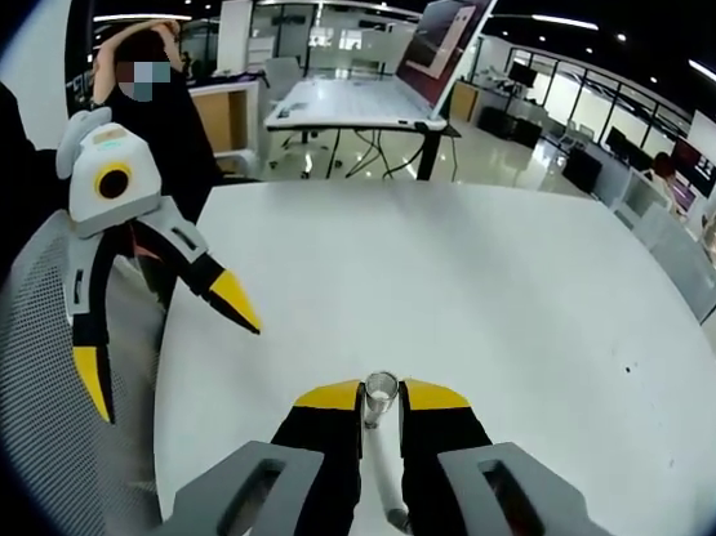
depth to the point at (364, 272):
330 mm
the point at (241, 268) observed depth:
312 mm
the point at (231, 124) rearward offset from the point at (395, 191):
1099 mm
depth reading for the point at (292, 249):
345 mm
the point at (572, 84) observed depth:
3032 mm
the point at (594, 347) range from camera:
268 mm
